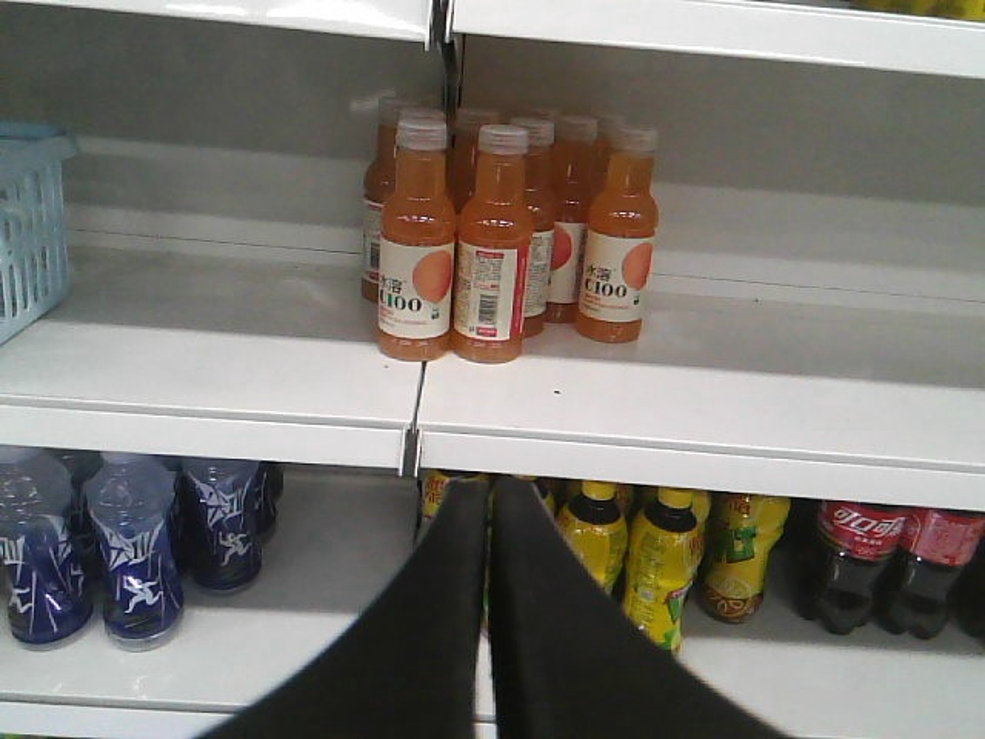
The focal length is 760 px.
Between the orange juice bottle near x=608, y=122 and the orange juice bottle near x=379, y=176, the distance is 22.2 centimeters.
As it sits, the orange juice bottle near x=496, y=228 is 18.9 centimeters tall.
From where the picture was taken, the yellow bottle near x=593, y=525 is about 67.9 centimeters away.
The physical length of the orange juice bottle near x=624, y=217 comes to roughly 19.6 centimeters.
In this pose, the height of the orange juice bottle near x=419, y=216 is 19.0 centimeters.
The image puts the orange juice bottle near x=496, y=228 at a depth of 61.9 centimeters.
